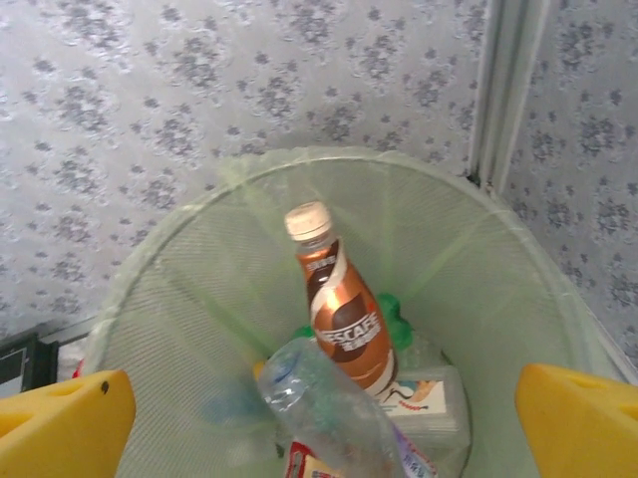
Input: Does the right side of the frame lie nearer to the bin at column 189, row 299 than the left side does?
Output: no
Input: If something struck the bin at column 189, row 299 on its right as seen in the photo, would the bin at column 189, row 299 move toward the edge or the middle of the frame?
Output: the edge
